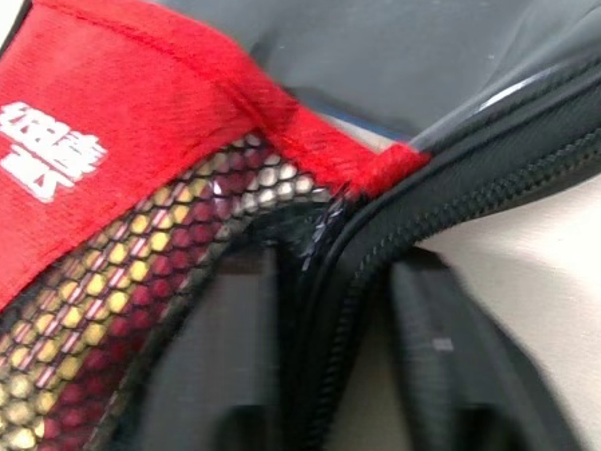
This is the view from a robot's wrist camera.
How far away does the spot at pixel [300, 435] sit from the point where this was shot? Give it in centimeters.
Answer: roughly 8.0 centimeters
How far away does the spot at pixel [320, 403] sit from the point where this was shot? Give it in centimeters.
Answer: roughly 8.2 centimeters
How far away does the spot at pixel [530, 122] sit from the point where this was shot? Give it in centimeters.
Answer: roughly 8.3 centimeters
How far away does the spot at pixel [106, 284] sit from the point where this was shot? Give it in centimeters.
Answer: roughly 8.3 centimeters
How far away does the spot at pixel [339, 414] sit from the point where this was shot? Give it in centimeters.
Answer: roughly 8.4 centimeters
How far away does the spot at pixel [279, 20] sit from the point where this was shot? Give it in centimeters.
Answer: roughly 11.3 centimeters
